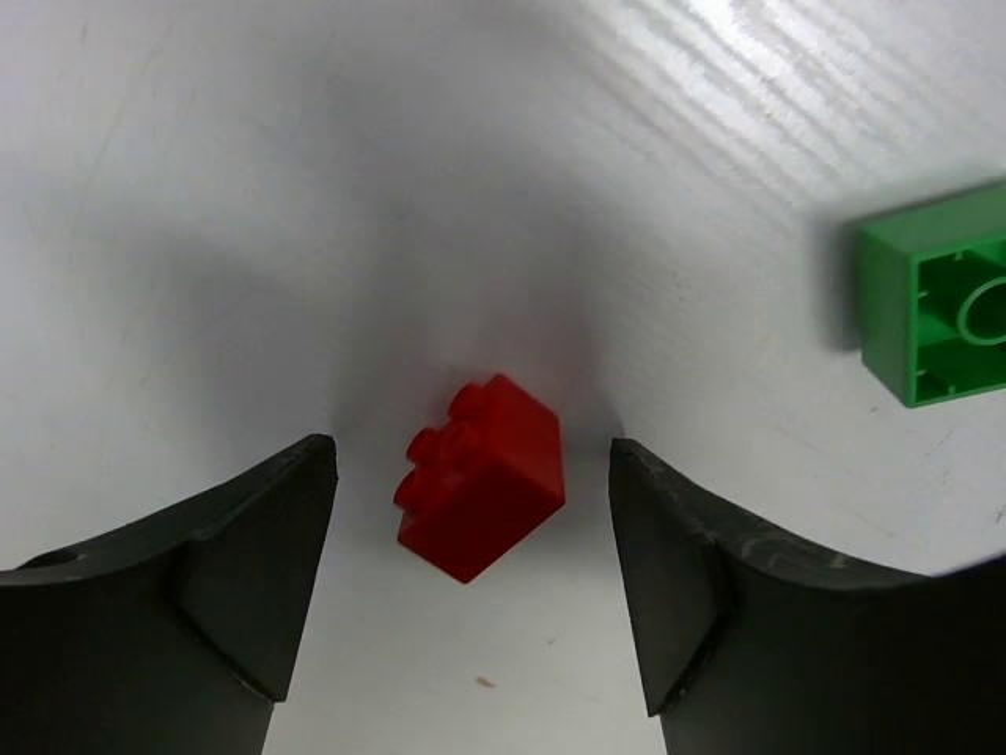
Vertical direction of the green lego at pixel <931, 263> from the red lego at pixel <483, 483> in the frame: up
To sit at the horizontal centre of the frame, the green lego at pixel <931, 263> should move left.
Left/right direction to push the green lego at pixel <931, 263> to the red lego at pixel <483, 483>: left.
